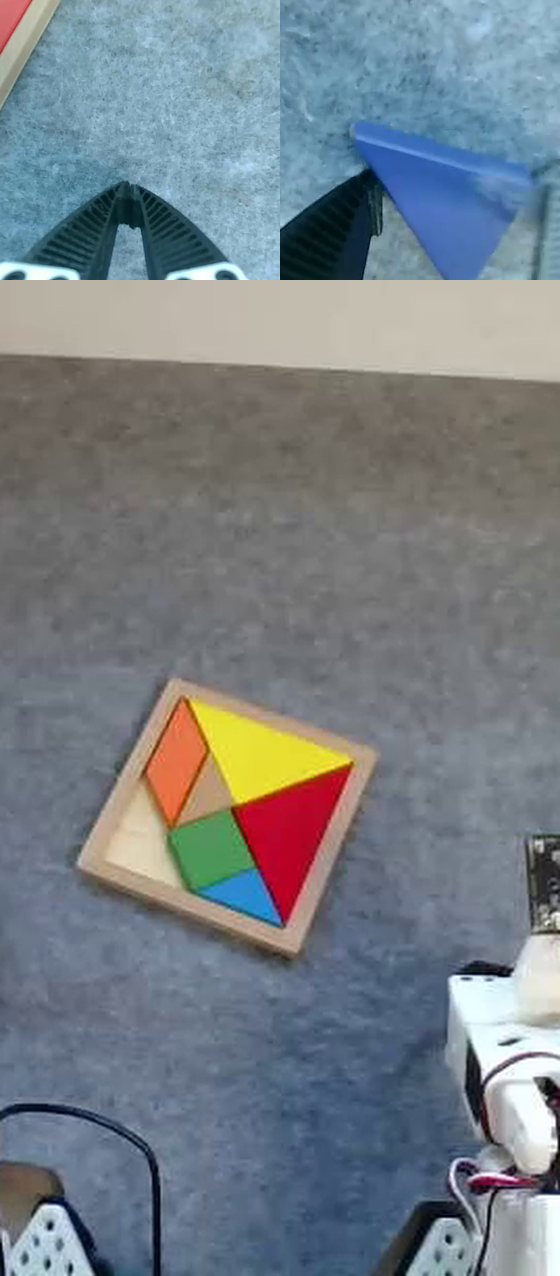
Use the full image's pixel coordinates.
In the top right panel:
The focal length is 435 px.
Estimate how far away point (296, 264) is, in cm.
9.1
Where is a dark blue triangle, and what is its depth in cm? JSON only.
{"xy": [447, 205], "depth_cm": 11.4}
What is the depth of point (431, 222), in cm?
11.6
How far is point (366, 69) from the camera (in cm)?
10.5
